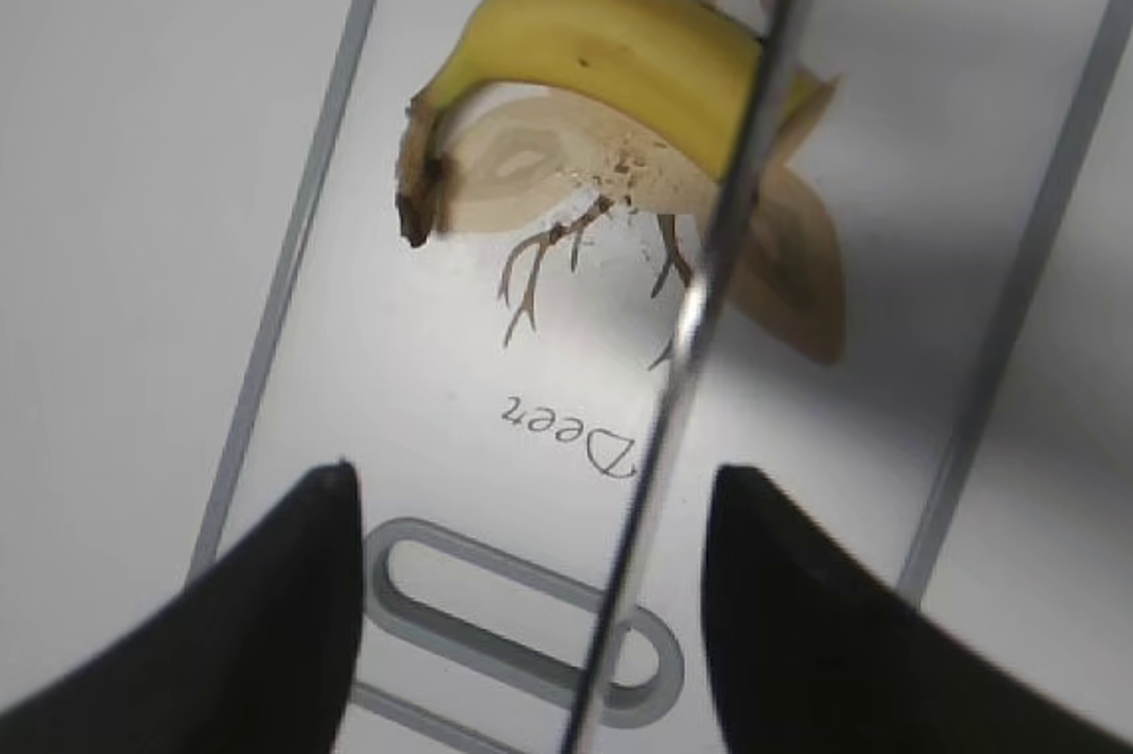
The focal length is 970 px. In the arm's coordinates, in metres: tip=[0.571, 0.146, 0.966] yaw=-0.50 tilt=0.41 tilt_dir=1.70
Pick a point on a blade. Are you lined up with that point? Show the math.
Blade: pixel (699, 330)
Spot straight below the gripper: (670, 366)
Offset right in the image ≈ 0.009 m
Offset up in the image ≈ 0.011 m
Image right, in the arm's axes = (cos(yaw), sin(yaw)) = (cos(-0.50), sin(-0.50)) = (0.878, -0.479)
Image up, in the arm's axes = (-sin(yaw), cos(yaw)) = (0.479, 0.878)
Move = offset right × image right + offset up × image up = 0.009 × (0.878, -0.479) + 0.011 × (0.479, 0.878) = (0.013, 0.005) m
New position = tip + move = (0.571, 0.146) + (0.013, 0.005) = (0.584, 0.151) m
Distance to move = √(0.013² + 0.005²) = 0.014 m
Lined up (within 0.02 m)? 0.014 < 0.02, so yes
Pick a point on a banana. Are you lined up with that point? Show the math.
Banana: pixel (620, 40)
Spot straight below the gripper: (670, 366)
Offset right in the image ≈ -0.013 m
Offset up in the image ≈ 0.094 m
Image right, in the arm's axes = (cos(yaw), sin(yaw)) = (cos(-0.50), sin(-0.50)) = (0.878, -0.479)
Image up, in the arm's axes = (-sin(yaw), cos(yaw)) = (0.479, 0.878)
Move = offset right × image right + offset up × image up = -0.013 × (0.878, -0.479) + 0.094 × (0.479, 0.878) = (0.034, 0.089) m
New position = tip + move = (0.571, 0.146) + (0.034, 0.089) = (0.605, 0.235) m
Distance to move = √(0.034² + 0.089²) = 0.095 m
Lined up (within 0.02 m)? 0.095 ≥ 0.02, so no
